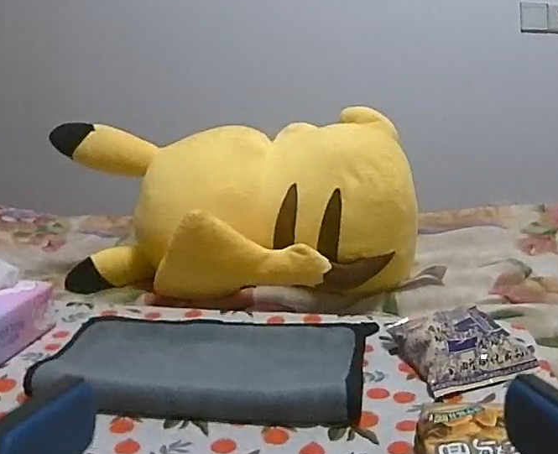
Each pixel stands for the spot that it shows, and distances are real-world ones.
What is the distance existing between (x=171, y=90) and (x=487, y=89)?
96.6 cm

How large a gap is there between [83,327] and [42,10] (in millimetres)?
1610

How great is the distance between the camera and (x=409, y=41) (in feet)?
5.741

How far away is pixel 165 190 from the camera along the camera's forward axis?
0.816m

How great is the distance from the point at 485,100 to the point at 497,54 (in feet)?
0.475

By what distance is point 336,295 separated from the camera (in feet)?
2.668

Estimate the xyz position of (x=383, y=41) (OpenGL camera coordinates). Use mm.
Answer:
(306, 548, -1764)

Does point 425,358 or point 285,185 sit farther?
point 285,185

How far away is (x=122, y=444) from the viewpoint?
470mm

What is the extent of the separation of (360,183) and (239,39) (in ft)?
3.928

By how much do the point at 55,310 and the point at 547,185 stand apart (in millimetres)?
1529

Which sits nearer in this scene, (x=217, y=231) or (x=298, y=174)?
(x=217, y=231)

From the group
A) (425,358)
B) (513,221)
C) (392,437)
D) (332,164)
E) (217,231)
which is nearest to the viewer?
(392,437)

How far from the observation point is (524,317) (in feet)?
2.328

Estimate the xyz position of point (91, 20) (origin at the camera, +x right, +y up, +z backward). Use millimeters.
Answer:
(-615, 671, -1886)

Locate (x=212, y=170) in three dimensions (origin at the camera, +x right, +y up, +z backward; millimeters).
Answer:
(-87, 74, -814)

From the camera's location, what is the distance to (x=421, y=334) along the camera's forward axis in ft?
1.926

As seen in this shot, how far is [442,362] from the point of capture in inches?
21.61

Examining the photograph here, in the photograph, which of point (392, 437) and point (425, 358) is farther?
point (425, 358)

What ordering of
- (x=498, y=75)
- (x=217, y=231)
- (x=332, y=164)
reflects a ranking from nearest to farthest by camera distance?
(x=217, y=231), (x=332, y=164), (x=498, y=75)

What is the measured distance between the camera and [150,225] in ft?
2.707

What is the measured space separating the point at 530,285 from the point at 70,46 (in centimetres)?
166.3

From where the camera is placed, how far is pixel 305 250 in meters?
0.755
